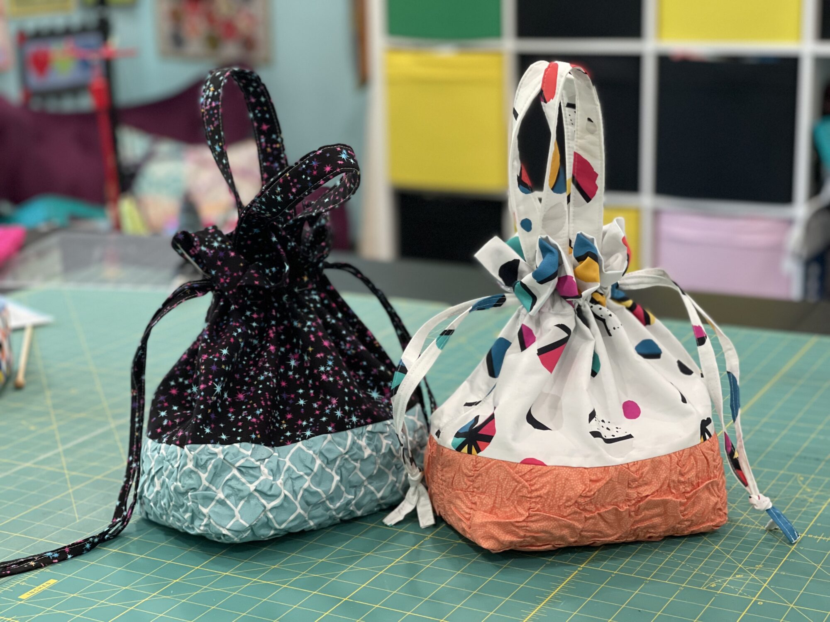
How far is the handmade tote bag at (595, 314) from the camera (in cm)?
117.7
